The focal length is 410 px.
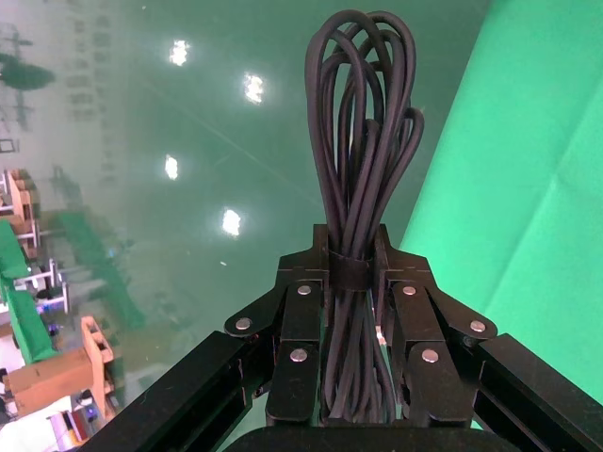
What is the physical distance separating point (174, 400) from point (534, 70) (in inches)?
14.81

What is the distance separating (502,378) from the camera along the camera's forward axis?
92 millimetres

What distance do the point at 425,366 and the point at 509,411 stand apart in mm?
24

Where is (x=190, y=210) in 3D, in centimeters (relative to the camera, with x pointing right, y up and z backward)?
(-22.3, 3.1, -85.2)

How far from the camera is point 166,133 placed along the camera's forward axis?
0.859 metres

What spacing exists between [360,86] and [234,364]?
0.095m

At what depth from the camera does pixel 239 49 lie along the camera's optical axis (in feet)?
2.046

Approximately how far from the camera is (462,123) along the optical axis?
1.283 feet

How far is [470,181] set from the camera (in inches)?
15.64

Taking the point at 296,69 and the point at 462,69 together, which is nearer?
the point at 462,69

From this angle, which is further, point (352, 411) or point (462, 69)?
point (462, 69)

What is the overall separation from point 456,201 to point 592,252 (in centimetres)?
12.9

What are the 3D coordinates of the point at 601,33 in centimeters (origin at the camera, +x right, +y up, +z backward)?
(22.9, 14.7, -29.7)

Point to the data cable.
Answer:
[360, 141]

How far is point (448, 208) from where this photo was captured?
0.421m

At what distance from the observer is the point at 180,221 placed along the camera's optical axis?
898mm

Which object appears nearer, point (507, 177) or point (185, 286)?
point (507, 177)

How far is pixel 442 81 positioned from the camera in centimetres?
39.6
